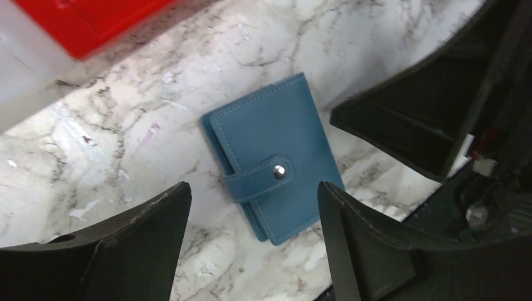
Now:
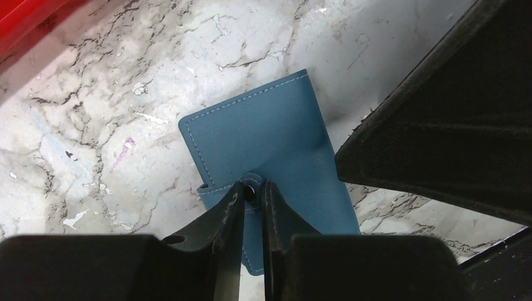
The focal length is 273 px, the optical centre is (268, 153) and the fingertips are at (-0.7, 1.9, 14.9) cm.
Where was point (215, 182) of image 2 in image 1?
[241, 168]
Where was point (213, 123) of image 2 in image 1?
[239, 117]
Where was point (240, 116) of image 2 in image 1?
[261, 111]
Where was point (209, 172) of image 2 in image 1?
[236, 159]
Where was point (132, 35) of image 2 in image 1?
[166, 30]
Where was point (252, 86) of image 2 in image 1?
[266, 82]
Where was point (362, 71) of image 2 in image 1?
[341, 77]
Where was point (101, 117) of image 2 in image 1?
[128, 102]
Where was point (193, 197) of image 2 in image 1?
[212, 178]
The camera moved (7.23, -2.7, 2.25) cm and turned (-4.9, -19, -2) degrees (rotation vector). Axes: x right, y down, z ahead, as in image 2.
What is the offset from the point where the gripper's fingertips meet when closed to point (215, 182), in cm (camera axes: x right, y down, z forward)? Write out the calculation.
In image 1: (241, 168)
Lens distortion: small
Corrected for the turn = (241, 168) rotated by (4.9, 19, 2) degrees = (333, 145)
Parallax in x = 333 - 215 = 118 px
Pixels from centre = 333 - 268 = 65 px
Depth = (focal length * move right - pixels from centre * move ahead) / parallax = (273 * 7.23 - 65 * 2.25) / 118 = (1973.79 - 146.25) / 118 = 1827.54 / 118 = 15.5 cm
Right of the camera = (x - centre x) * depth / focal length = (215 - 268) * 15.5 / 273 = -3.0 cm
Down from the camera = (y - centre y) * depth / focal length = (182 - 153) * 15.5 / 273 = 1.6 cm
Offset = (right, down, depth) - fingertips = (-3.0, 1.6, 15.5) - (-0.7, 1.9, 14.9) = (-2.3, -0.3, 0.6) cm
Would the fingertips close on that exact spot? maybe
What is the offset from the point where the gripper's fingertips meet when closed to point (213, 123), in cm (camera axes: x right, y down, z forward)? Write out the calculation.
In image 1: (239, 117)
Lens distortion: small
Corrected for the turn = (239, 117) rotated by (4.9, 19, 2) degrees = (333, 92)
Parallax in x = 333 - 213 = 120 px
Pixels from centre = 333 - 268 = 65 px
Depth = (focal length * move right - pixels from centre * move ahead) / parallax = (273 * 7.23 - 65 * 2.25) / 120 = (1973.79 - 146.25) / 120 = 1827.54 / 120 = 15.2 cm
Right of the camera = (x - centre x) * depth / focal length = (213 - 268) * 15.2 / 273 = -3.1 cm
Down from the camera = (y - centre y) * depth / focal length = (123 - 153) * 15.2 / 273 = -1.7 cm
Offset = (right, down, depth) - fingertips = (-3.1, -1.7, 15.2) - (-0.7, 1.9, 14.9) = (-2.4, -3.6, 0.3) cm
Would the fingertips close on that exact spot? no
